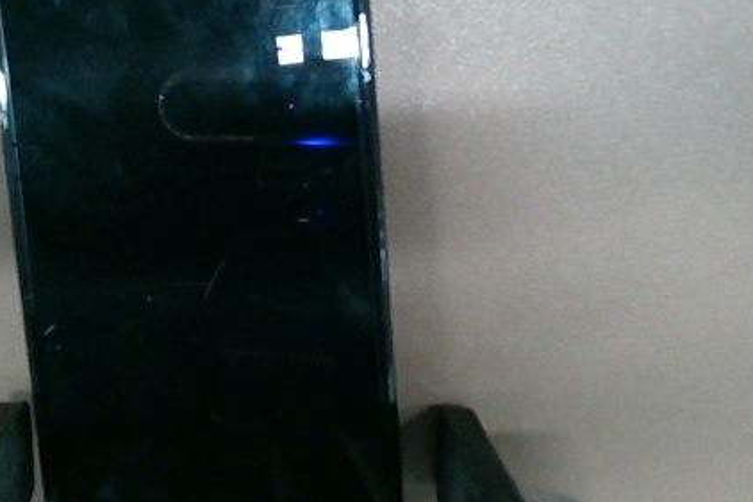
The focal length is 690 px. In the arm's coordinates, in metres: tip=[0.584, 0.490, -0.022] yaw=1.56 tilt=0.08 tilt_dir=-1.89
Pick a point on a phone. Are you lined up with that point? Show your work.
Phone: pixel (181, 4)
Where the gripper would land: (240, 420)
Offset right in the image: about -0.003 m
Offset up in the image: about 0.092 m
Image right, in the arm's axes = (cos(yaw), sin(yaw)) = (cos(1.56), sin(1.56)) = (0.011, 1.000)
Image up, in the arm's axes = (-sin(yaw), cos(yaw)) = (-1.000, 0.011)
Move = offset right * image right + offset up * image up = -0.003 * (0.011, 1.000) + 0.092 * (-1.000, 0.011) = (-0.092, -0.002) m
Target = tip + move = (0.584, 0.490) + (-0.092, -0.002) = (0.492, 0.488) m
Length of the move = sqrt((-0.092)^2 + (-0.002)^2) = 0.092 m
Lined up (within 0.02 m)? 0.092 >= 0.02, so no
